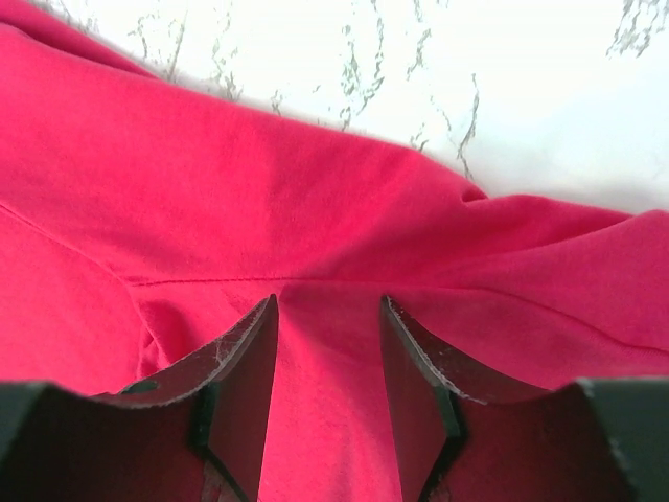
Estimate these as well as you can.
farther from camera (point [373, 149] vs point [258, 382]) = point [373, 149]
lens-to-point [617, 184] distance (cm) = 14.7
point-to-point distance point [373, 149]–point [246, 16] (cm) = 7.0
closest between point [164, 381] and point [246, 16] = point [164, 381]
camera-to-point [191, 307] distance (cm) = 16.7
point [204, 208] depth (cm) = 16.0
